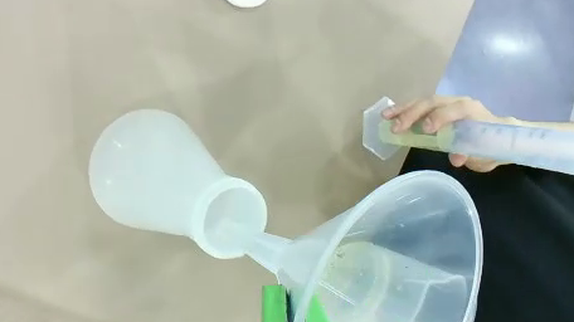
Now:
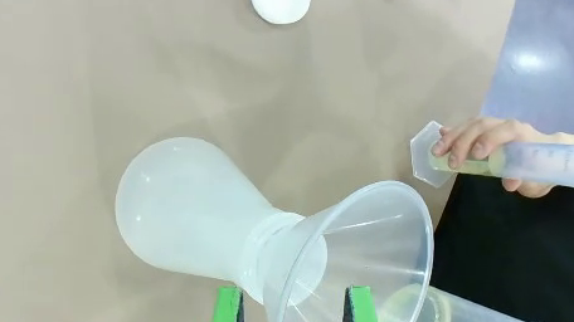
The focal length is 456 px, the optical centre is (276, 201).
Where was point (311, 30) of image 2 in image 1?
[274, 13]
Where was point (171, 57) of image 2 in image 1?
[143, 36]
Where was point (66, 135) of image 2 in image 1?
[47, 104]
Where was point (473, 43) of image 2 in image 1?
[432, 29]
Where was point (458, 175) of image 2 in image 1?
[408, 150]
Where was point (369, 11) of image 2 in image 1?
out of view
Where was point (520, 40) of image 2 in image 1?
[494, 26]
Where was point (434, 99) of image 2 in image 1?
[389, 81]
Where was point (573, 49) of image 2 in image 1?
[549, 37]
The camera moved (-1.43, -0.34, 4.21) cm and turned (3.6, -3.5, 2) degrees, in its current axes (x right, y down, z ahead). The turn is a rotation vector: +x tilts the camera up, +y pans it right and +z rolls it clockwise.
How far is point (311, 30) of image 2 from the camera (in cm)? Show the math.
Match in image 1: (274, 13)
Lens distortion: too large to triangulate
Depth ≈ 39.7 cm
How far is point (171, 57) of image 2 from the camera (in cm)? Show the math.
Match in image 1: (143, 36)
Lens distortion: too large to triangulate
Depth ≈ 33.5 cm
